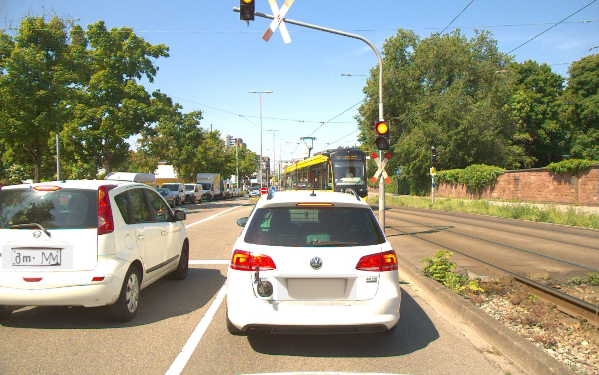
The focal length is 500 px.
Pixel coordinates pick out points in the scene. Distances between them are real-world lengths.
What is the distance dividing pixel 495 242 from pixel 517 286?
201 inches

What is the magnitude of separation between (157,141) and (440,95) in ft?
92.1

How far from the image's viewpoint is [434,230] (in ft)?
49.9

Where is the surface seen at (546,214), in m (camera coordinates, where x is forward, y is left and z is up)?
(17.37, -8.34, -0.98)

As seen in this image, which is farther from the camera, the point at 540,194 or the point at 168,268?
the point at 540,194

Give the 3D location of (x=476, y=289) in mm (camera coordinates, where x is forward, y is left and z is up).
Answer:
(7251, -2478, -1444)

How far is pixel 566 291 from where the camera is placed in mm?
6739

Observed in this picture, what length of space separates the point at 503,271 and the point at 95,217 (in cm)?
609

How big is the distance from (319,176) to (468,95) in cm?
2863

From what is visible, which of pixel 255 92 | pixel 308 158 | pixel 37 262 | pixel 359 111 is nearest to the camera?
pixel 37 262

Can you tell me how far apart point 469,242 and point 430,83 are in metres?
44.9

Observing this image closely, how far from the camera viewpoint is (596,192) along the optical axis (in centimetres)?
2452

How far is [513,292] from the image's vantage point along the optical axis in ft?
24.1

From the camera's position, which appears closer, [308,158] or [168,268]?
[168,268]

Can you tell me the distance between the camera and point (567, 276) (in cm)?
793

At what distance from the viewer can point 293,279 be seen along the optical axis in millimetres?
4434

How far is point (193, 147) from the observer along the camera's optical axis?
56299 mm

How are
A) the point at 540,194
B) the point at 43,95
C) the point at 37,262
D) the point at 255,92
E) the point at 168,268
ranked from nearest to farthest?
the point at 37,262
the point at 168,268
the point at 43,95
the point at 540,194
the point at 255,92

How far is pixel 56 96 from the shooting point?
24274mm

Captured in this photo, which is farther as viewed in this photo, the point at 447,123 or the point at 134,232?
the point at 447,123

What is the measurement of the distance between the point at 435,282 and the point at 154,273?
3935mm

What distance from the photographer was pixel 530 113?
2927 inches

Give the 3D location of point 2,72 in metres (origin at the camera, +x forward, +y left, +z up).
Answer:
(23.62, 14.13, 5.01)
